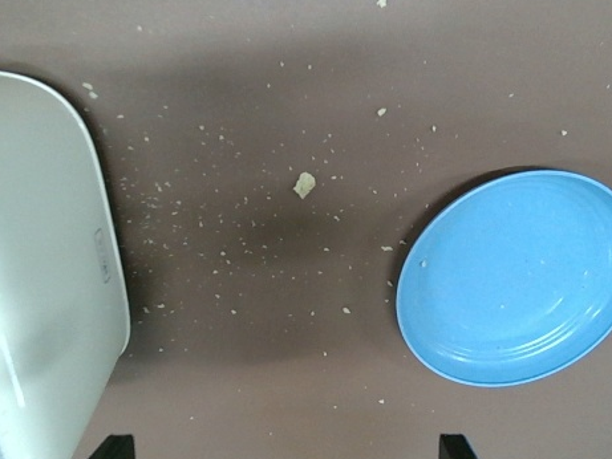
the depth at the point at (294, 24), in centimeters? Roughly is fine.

33

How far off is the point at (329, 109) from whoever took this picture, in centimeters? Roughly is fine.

36

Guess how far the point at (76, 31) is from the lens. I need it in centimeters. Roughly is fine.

33

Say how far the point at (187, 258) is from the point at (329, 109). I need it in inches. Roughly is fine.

6

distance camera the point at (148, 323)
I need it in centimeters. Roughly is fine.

42

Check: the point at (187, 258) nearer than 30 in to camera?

yes

